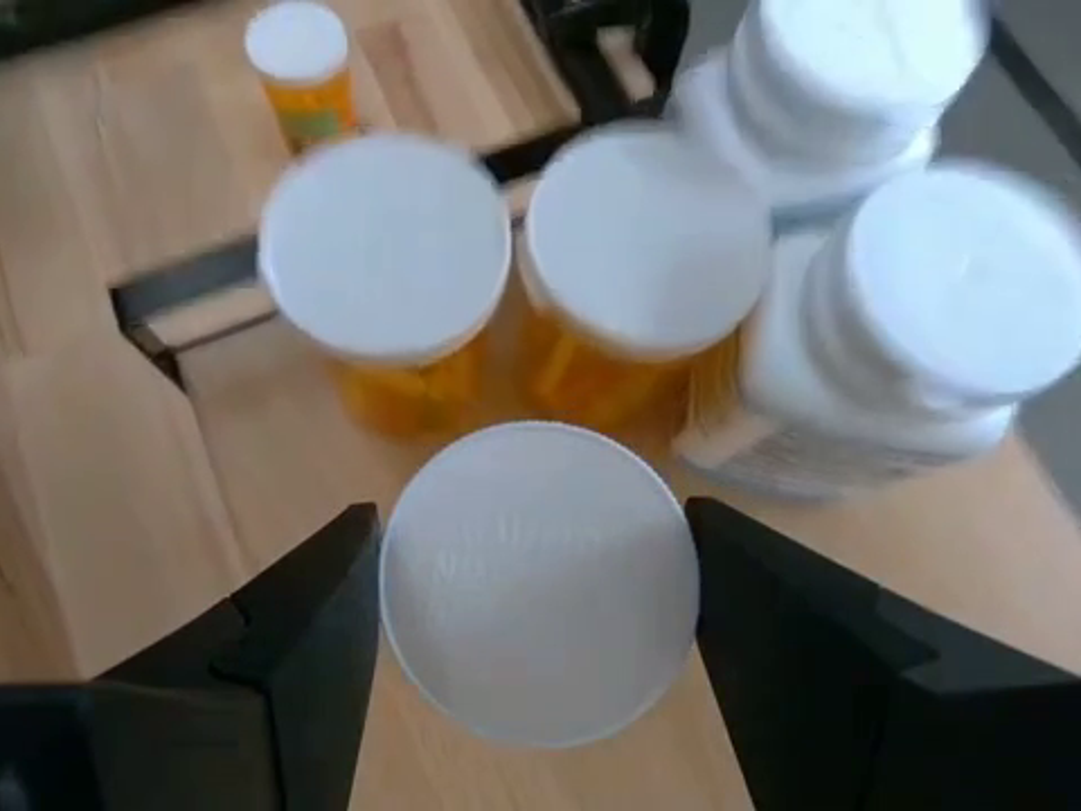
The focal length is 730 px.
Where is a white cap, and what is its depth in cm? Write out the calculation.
Position in the image: (537, 555)
Opposite edges: (539, 424), (539, 746)
Size in pixels = 746 - 424 = 322 px
True size ~ 4.3 cm
Depth = focal length * true size / size in pixels = 730 * 4.3 / 322 = 9.7 cm
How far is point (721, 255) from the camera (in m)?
0.131
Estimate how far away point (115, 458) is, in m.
0.324
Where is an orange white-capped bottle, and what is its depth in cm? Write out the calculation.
Position in the image: (298, 41)
Opposite edges: (265, 89), (347, 52)
Size in pixels = sqrt((347 - 265)**2 + (89 - 52)**2) = 90 px
True size ~ 3.9 cm
Depth = focal length * true size / size in pixels = 730 * 3.9 / 90 = 31.6 cm
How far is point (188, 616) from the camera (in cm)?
30.5
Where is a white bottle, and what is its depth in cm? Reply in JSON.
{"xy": [928, 316], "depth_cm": 11.0}
